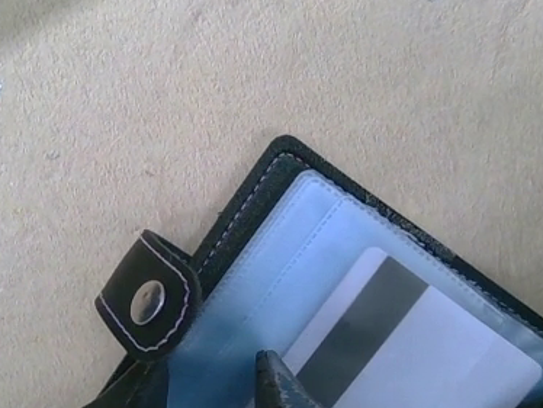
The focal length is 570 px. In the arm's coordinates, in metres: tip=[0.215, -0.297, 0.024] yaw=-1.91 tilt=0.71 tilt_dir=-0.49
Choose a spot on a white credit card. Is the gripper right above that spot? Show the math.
White credit card: pixel (389, 355)
Going straight down, the gripper lands at: (208, 360)
Offset right in the image: about 0.051 m
Offset up in the image: about 0.001 m
Image right, in the arm's axes = (cos(yaw), sin(yaw)) = (cos(-1.91), sin(-1.91)) = (-0.333, -0.943)
Image up, in the arm's axes = (-sin(yaw), cos(yaw)) = (0.943, -0.333)
Move = offset right * image right + offset up * image up = 0.051 * (-0.333, -0.943) + 0.001 * (0.943, -0.333) = (-0.016, -0.048) m
New position = tip + move = (0.215, -0.297) + (-0.016, -0.048) = (0.199, -0.345) m
Distance to move = sqrt((-0.016)^2 + (-0.048)^2) = 0.051 m
Lined up (within 0.02 m)? 0.051 >= 0.02, so no
